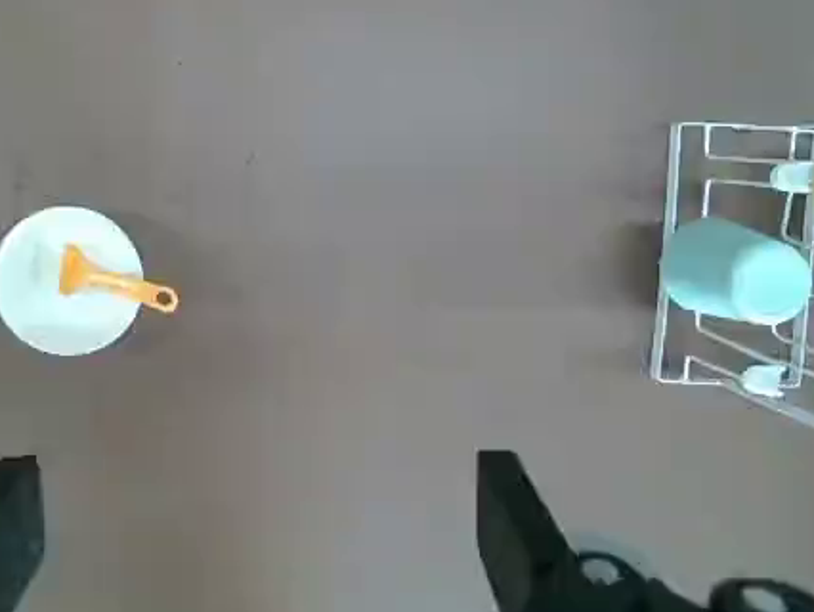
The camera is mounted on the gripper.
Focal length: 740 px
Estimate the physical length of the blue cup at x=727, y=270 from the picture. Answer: Tip to tip, the blue cup at x=727, y=270 measures about 116 mm.
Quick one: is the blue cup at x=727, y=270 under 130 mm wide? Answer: yes
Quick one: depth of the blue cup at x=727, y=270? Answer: The camera is separated from the blue cup at x=727, y=270 by 558 mm.
